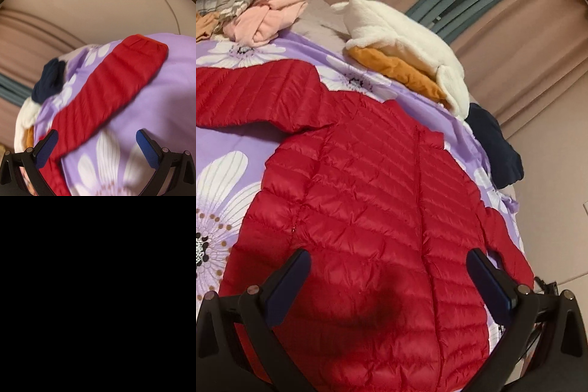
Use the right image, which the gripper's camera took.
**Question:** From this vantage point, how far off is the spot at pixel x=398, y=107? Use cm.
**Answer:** 41.1 centimeters

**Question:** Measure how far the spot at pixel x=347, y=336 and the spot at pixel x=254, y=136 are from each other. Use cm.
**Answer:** 27.3 centimeters

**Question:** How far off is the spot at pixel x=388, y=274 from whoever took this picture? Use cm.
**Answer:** 18.6 centimeters

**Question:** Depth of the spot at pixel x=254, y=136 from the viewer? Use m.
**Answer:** 0.201 meters

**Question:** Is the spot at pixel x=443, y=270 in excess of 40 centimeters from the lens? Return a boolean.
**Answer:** False

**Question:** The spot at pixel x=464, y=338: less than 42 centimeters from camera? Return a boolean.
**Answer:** True

